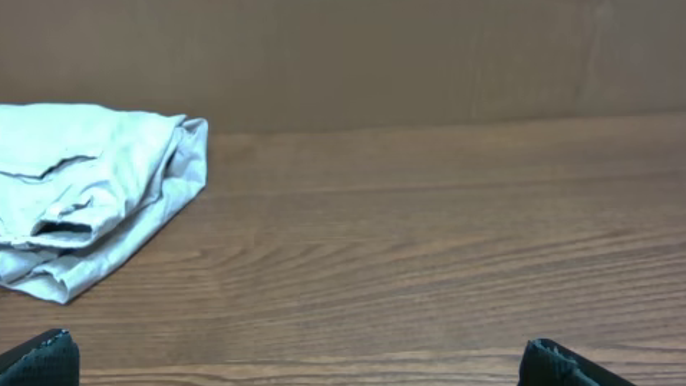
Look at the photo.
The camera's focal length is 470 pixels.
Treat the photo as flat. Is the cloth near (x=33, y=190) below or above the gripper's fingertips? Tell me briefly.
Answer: In the photo, the cloth near (x=33, y=190) is above the gripper's fingertips.
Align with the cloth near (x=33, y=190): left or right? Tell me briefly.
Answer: From what I can see, left.
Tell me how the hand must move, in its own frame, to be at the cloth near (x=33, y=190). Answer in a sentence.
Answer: You'd move 9.7 inches to the left, 4.4 inches down and 12.2 inches forward.
